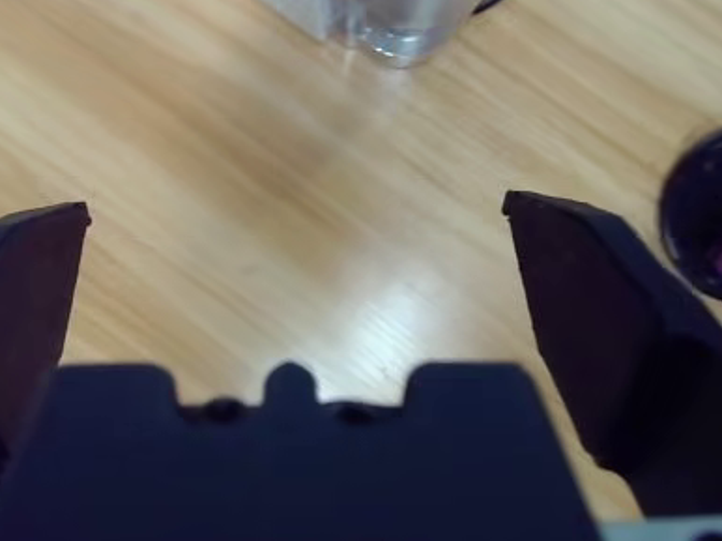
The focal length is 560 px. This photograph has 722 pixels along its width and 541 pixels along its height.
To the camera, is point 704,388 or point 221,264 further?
point 221,264

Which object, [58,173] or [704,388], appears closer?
[704,388]

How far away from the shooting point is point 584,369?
10.4 centimetres

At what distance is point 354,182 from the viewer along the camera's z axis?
0.37 metres

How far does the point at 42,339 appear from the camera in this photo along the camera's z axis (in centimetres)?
9.9

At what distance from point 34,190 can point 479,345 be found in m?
0.32

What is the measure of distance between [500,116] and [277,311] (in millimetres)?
194

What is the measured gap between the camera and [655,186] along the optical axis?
37.6 cm

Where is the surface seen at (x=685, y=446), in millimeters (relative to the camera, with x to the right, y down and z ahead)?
(45, 25, 86)

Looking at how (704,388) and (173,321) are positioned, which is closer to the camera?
(704,388)

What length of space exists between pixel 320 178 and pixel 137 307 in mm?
155

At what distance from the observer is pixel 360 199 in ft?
1.21

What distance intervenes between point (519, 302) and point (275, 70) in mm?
221

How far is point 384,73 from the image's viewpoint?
0.36 meters

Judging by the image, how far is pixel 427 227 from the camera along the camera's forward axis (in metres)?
0.37

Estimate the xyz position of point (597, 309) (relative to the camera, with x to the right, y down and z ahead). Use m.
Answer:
(0.039, 0.006, 0.100)

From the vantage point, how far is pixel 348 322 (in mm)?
378

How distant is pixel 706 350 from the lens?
8.2 centimetres

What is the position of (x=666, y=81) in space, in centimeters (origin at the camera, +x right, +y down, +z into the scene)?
(19.1, -12.0, 37.0)

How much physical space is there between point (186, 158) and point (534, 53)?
0.777 feet
